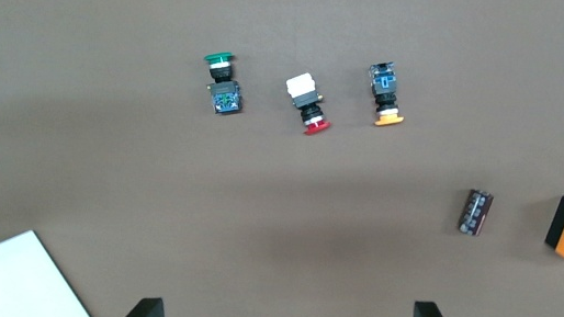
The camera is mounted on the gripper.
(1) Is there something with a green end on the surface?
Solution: Yes, at the upper left.
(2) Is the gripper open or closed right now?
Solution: It looks open, with its two dark fingertips well apart at the bottom edge.
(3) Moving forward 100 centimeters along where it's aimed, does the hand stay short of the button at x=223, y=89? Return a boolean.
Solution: False
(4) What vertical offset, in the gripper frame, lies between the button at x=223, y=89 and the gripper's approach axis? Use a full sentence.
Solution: Relative to where the jaws point in the wrist view, the button at x=223, y=89 is 10.3 centimeters up.
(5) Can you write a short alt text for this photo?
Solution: Several small electrical-looking parts lie scattered on a plain grey-brown surface.
